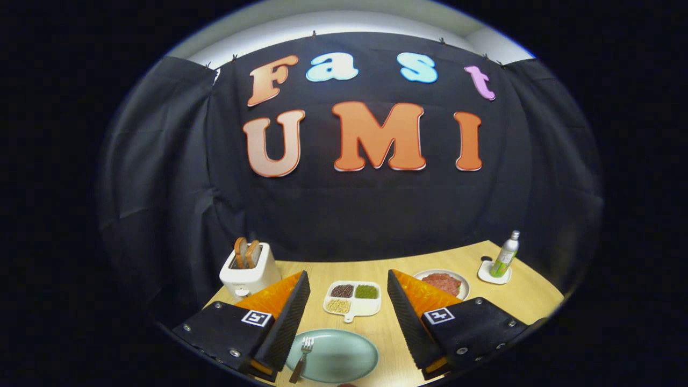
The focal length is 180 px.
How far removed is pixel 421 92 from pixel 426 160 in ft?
1.11

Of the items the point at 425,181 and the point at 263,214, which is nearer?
the point at 425,181

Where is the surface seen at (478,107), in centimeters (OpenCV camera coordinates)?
(59.4, -49.1, 52.5)

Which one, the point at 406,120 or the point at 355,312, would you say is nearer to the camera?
the point at 355,312

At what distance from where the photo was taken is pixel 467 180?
2.102 ft

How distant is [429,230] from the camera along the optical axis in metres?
0.72

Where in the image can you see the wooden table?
[529, 293]

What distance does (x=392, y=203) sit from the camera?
697mm

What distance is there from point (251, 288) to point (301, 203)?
1.522ft

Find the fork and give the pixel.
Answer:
(305, 350)

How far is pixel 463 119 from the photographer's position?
1.826 ft

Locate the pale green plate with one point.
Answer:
(336, 357)

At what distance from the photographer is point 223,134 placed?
0.63m

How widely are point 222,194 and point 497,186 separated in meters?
1.36

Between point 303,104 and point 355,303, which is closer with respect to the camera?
point 355,303

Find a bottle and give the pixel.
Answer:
[505, 255]

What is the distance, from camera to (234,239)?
77.5 cm

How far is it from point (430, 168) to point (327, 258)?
2.160ft

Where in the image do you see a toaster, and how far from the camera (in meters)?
(249, 274), 0.336 meters

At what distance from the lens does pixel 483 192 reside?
2.132 ft

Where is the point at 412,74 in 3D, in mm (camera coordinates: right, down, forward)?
(268, -607, 514)

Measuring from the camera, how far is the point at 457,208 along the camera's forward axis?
0.69m
